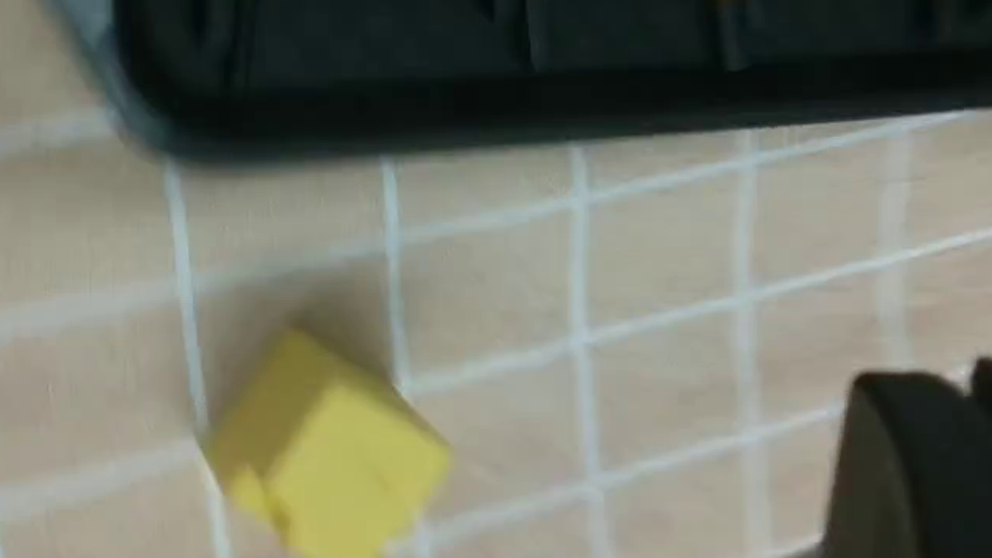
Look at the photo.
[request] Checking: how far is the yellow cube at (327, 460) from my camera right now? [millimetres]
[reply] In this image, the depth of the yellow cube at (327, 460) is roughly 295 mm.
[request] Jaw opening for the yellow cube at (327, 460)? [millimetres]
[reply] To grasp the yellow cube at (327, 460), the gripper must open about 48 mm.
